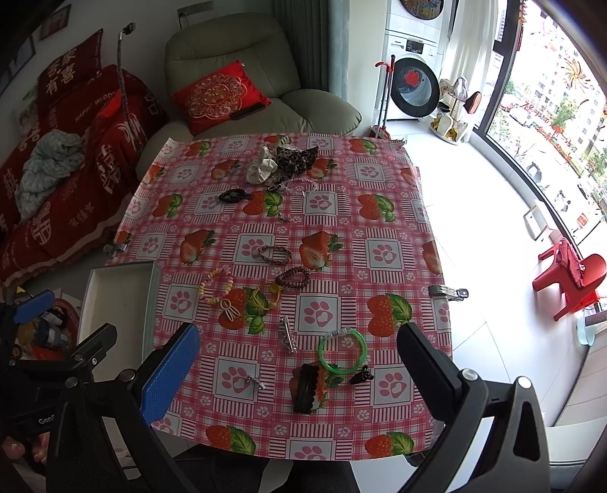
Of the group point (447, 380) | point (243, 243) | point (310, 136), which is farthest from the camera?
point (310, 136)

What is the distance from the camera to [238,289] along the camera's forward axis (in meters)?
0.410

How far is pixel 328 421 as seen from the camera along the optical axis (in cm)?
29.4

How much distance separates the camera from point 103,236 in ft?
3.383

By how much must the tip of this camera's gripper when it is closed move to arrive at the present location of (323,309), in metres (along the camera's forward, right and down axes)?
(0.257, 0.044, 0.049)

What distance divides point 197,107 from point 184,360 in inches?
47.42

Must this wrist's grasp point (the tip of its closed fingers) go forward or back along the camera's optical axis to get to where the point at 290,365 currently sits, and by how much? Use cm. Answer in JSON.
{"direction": "forward", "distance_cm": 21.4}

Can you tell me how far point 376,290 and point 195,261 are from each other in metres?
0.354

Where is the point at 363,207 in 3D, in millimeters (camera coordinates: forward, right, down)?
(497, 147, -114)

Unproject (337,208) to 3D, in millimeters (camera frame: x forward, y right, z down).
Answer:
(494, 86, -108)

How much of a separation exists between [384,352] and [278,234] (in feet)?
0.975

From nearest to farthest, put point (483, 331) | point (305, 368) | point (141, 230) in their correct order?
point (305, 368) → point (141, 230) → point (483, 331)

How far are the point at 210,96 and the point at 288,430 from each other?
1.294 meters

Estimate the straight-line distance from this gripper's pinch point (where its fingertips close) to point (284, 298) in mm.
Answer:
274

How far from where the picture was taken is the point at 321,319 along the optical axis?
0.377 m

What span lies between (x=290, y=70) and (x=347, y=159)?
997mm

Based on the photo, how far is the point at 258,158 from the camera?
546mm

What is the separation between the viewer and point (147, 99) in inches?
42.40

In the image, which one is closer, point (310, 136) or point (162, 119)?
point (310, 136)

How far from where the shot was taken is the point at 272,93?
108.4 centimetres

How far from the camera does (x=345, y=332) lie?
361mm

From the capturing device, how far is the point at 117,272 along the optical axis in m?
0.419

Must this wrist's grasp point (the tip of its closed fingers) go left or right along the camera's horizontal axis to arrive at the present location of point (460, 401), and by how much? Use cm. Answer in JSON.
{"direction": "right", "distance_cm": 5.5}

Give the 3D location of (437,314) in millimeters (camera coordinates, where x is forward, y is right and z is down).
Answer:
(371, 262, 105)

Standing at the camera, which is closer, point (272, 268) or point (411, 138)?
point (272, 268)

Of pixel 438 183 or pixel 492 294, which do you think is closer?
pixel 492 294

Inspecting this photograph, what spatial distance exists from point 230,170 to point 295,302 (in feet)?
1.285
